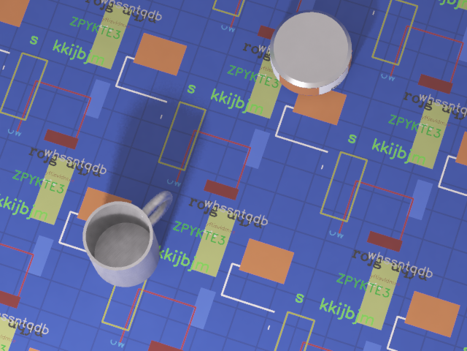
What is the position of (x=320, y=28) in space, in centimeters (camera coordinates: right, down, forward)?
(9.0, -15.1, 199.1)

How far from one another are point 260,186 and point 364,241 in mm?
122

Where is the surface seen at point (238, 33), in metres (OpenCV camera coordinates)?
(0.005, -0.150, 2.030)

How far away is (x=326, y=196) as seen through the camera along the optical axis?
6.501 ft

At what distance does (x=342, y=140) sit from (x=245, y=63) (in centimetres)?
13.1

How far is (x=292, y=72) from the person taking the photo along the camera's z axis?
1.980m

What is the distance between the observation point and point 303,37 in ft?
6.526

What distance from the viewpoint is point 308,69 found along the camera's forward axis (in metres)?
1.980

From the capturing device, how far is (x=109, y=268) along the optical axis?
6.191 ft

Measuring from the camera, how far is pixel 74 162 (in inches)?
78.81

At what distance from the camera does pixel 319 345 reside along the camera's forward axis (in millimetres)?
1943

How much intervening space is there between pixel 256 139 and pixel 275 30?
114 millimetres

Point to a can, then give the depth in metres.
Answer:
[310,53], 1.984 metres

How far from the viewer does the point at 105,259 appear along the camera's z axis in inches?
77.56

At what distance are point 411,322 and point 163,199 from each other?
279mm
